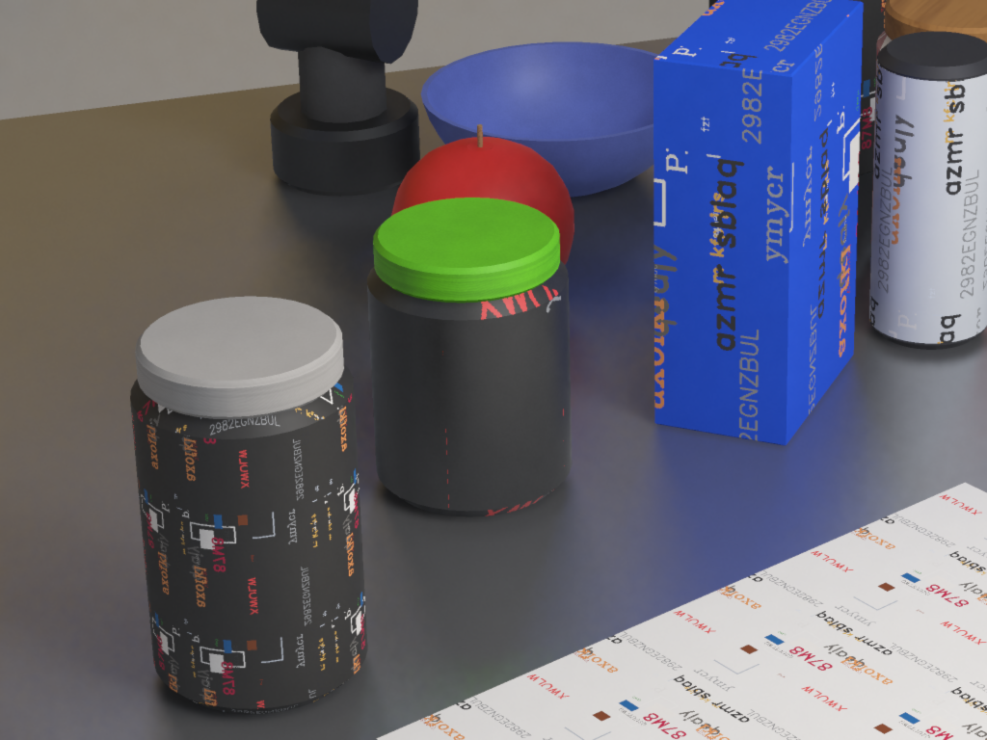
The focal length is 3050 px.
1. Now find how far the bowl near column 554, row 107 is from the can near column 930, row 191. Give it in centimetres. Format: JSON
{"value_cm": 32}
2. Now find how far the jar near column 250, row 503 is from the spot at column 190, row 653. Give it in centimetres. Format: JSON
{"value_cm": 7}
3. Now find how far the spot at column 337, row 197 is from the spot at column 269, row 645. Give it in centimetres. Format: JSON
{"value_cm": 49}
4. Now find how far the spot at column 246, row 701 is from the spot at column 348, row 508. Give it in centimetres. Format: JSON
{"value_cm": 8}
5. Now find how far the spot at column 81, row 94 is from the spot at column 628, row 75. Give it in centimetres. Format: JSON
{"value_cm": 195}
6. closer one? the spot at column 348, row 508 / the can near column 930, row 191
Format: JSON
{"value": "spot at column 348, row 508"}
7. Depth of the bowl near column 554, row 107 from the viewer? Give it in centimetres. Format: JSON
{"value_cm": 160}
